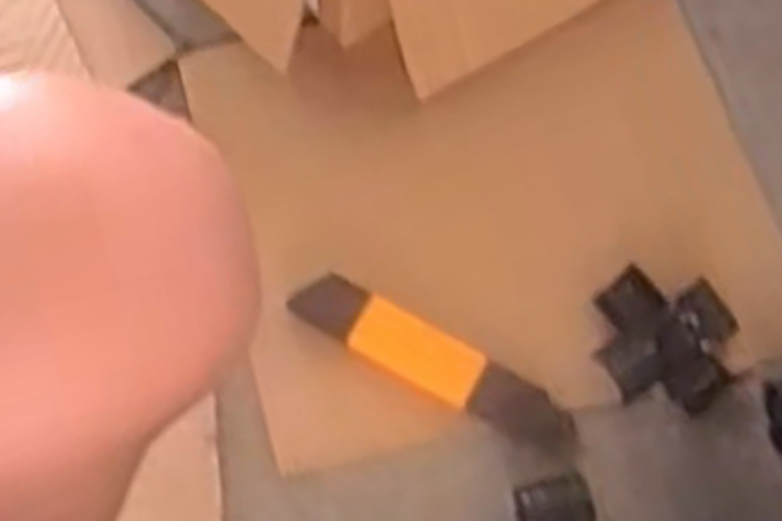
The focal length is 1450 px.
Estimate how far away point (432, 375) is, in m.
0.721
